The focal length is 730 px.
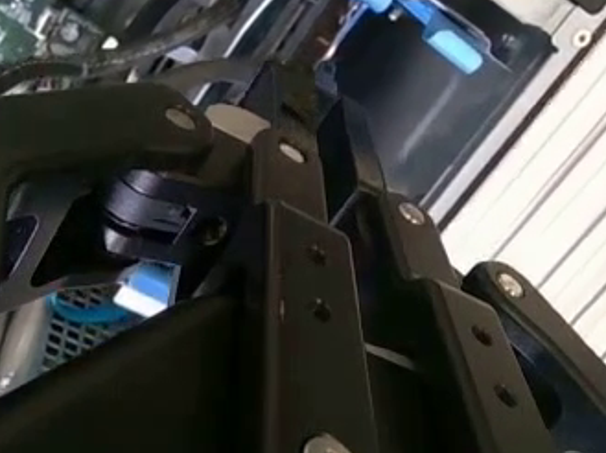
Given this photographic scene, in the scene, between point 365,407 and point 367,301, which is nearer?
point 365,407

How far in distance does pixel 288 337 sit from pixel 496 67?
5.89 inches

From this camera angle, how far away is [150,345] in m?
0.08

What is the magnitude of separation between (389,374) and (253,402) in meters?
0.03

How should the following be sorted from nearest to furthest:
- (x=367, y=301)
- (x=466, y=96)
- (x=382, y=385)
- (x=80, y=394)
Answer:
1. (x=80, y=394)
2. (x=382, y=385)
3. (x=367, y=301)
4. (x=466, y=96)

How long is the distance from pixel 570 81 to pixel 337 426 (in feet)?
1.14

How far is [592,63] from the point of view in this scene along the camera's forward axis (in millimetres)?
373

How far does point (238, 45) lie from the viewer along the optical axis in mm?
194

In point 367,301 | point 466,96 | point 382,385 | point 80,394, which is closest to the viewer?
point 80,394

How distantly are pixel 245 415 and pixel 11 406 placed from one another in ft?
0.07

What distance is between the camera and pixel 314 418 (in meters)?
0.07

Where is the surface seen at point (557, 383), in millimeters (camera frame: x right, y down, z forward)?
(36, 22, 106)

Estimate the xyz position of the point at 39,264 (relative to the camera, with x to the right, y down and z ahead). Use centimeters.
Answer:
(-3.6, 0.5, 10.0)

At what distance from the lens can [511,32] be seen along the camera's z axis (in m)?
0.19

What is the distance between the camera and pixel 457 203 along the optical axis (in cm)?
20.5

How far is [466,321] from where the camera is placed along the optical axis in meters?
0.10

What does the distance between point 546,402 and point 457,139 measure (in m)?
0.12

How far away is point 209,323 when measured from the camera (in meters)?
0.08

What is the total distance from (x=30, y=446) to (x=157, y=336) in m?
0.02

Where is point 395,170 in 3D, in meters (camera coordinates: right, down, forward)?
(0.030, -0.019, 0.237)

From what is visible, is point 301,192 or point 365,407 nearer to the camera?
point 365,407

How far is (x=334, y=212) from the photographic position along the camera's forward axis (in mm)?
130
